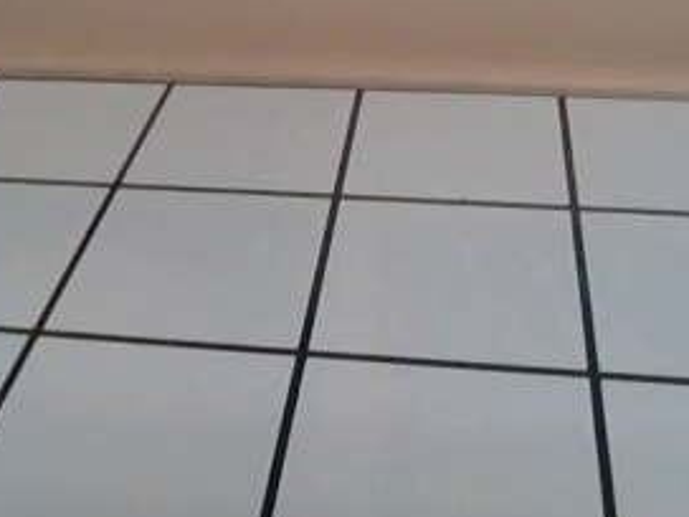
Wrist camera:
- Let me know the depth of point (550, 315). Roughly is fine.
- About 37 centimetres.
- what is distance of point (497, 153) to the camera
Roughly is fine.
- About 46 centimetres.
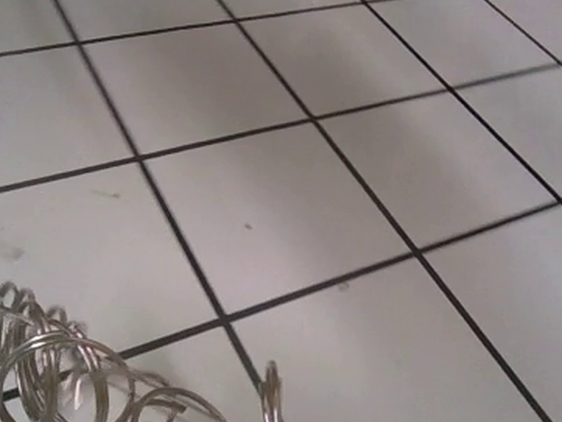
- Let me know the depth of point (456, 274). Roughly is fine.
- About 29 centimetres.
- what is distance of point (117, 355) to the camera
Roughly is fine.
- About 22 centimetres.
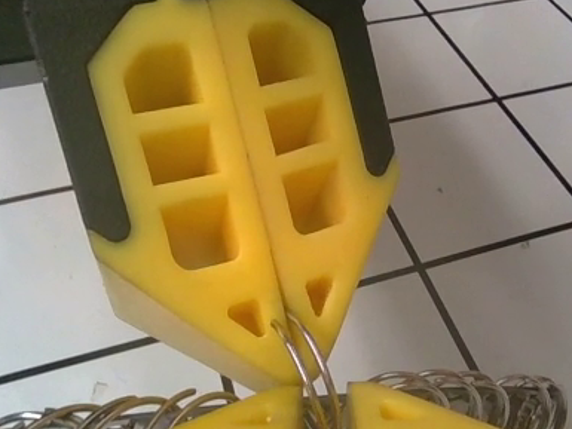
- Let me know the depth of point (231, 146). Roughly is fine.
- About 9 centimetres.
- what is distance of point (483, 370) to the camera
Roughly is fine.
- About 25 centimetres.
